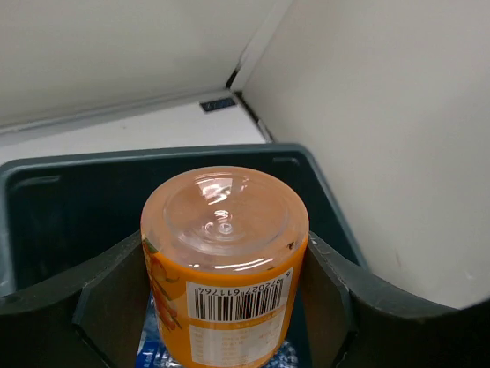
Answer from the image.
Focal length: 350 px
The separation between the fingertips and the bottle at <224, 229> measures 27 mm.
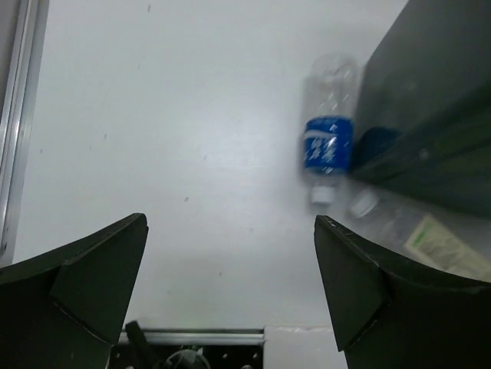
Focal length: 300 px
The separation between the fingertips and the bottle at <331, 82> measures 396 mm.
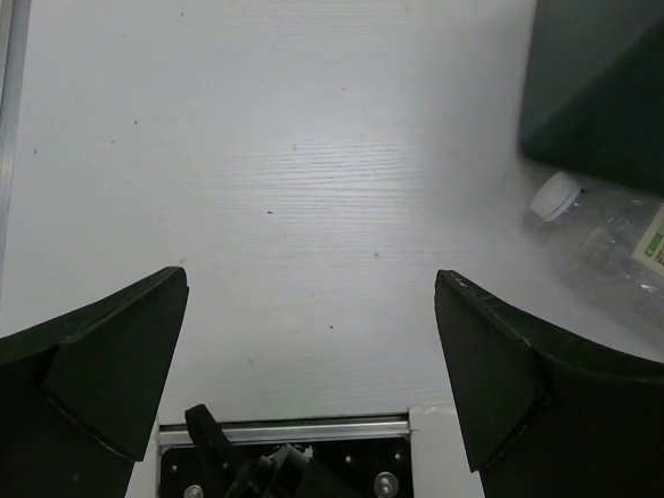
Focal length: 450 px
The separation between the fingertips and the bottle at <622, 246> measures 295 mm.
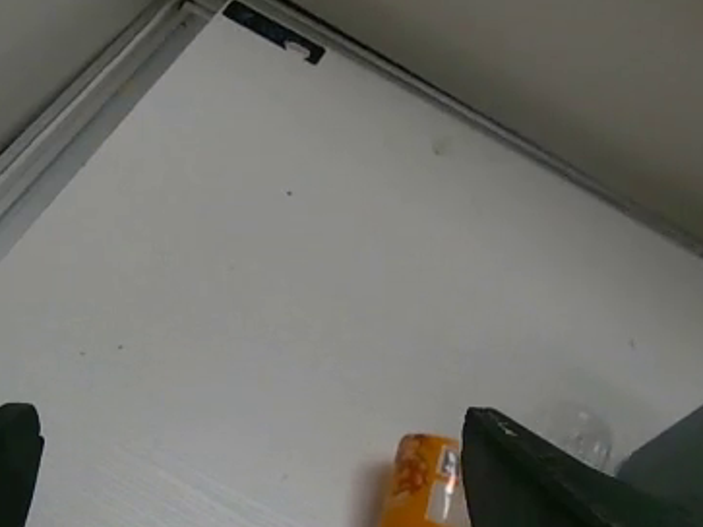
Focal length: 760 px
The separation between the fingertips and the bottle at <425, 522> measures 367 mm.
